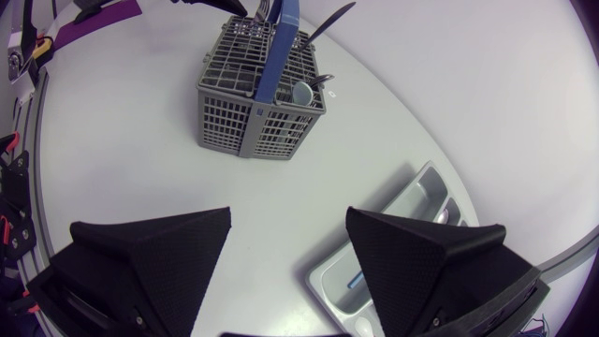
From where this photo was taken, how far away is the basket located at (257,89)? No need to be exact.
203 mm
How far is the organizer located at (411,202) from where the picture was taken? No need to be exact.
381 mm
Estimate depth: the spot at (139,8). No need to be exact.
449 mm
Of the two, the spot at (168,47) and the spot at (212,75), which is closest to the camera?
the spot at (212,75)
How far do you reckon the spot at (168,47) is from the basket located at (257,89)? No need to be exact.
363 mm
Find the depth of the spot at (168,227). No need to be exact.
57 mm
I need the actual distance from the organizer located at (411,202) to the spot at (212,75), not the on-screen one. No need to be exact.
417 mm
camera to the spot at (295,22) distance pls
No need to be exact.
152 mm
